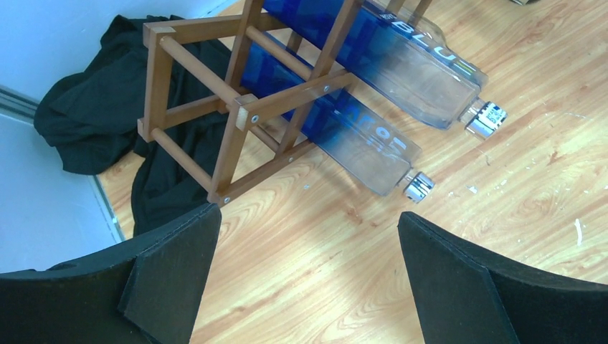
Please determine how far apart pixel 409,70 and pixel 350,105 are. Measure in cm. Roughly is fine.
9 cm
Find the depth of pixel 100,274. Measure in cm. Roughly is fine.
7 cm
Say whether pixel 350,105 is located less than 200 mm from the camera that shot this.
Nope
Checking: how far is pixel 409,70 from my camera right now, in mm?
305 mm
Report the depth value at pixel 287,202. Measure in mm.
459 mm
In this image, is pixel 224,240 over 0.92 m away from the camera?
Nope
